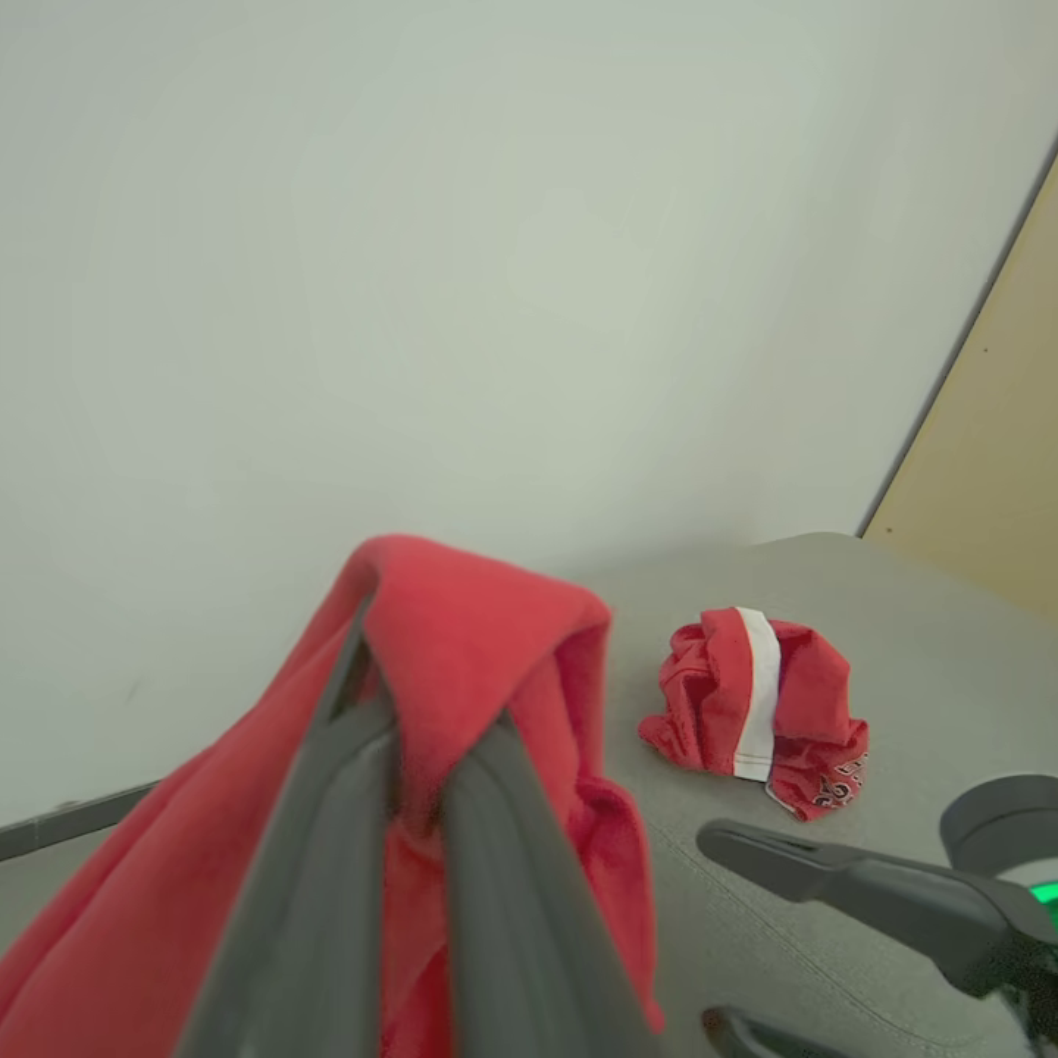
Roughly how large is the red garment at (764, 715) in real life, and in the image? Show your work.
True size ~ 13.1 cm
Endpoints: (738, 777), (804, 626)
Apparent size = sqrt((804 - 738)**2 + (777 - 626)**2) = 165 px
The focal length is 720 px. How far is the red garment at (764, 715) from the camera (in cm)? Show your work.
Depth = focal length * true size / apparent size = 720 * 13.1 / 165 = 57.2 cm
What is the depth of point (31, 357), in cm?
59.4
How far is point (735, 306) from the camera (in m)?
1.140
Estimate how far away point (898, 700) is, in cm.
78.2
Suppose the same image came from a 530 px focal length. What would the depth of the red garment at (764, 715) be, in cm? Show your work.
Depth = focal length * true size / apparent size = 530 * 13.1 / 165 = 42.1 cm
